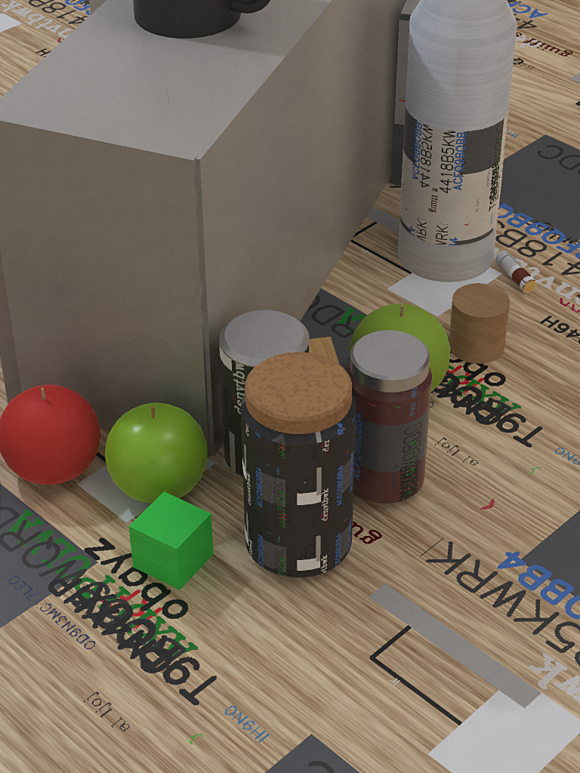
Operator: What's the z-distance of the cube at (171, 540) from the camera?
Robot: 104.9 cm
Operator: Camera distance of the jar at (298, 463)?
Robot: 100.0 cm
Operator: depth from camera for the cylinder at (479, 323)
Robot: 123.7 cm
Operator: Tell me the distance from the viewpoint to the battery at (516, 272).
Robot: 134.3 cm
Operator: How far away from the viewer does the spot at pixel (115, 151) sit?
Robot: 102.3 cm
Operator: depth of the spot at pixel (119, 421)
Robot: 111.6 cm
